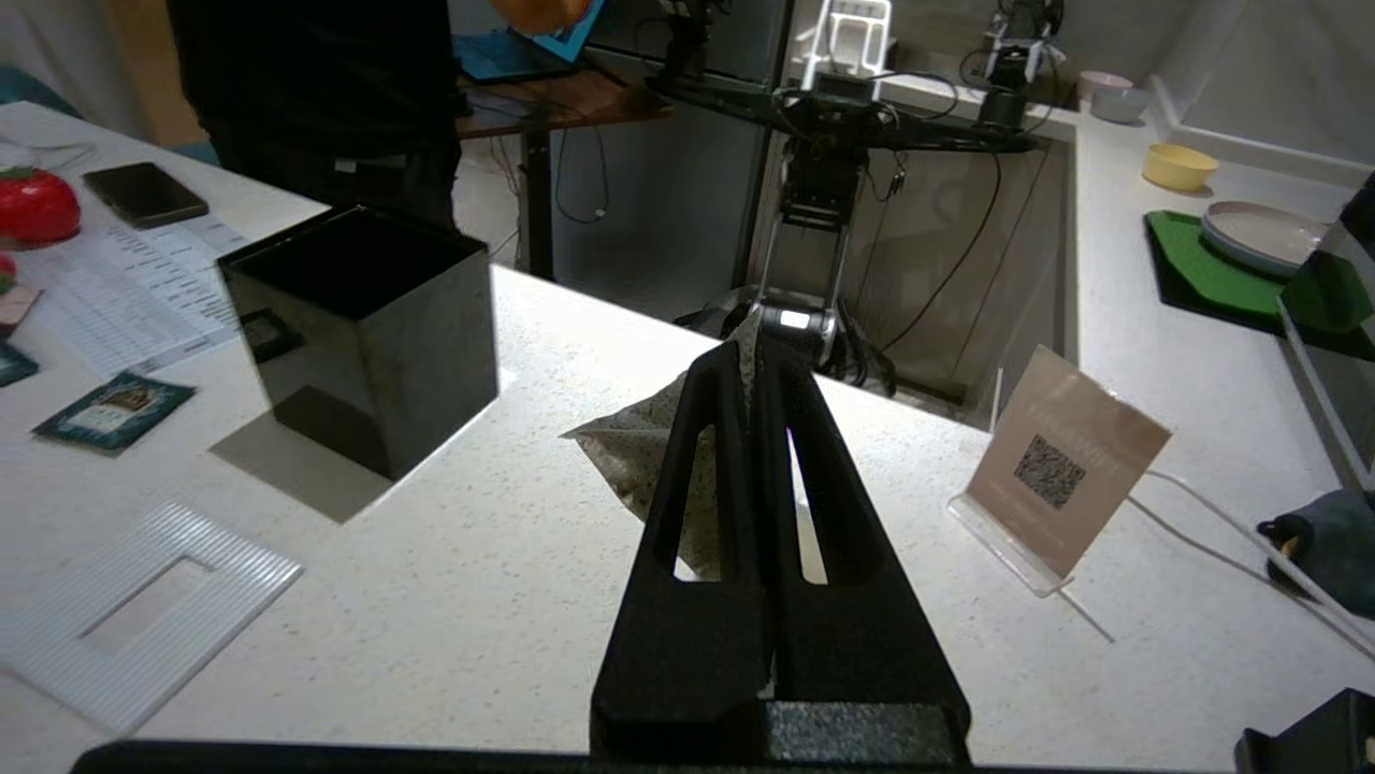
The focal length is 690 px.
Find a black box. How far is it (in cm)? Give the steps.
Location: (360, 288)
Opposite edges: (334, 209), (426, 455)
Span in pixels = √((426 - 334)² + (455 - 209)²) = 263 px
Actual span ≈ 20.7 cm
Distance from the camera = focal length · actual span / span in pixels = 690 · 20.7 / 263 = 54.3 cm
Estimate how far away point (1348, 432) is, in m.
0.629
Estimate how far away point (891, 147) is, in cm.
126.5
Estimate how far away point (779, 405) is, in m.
0.108
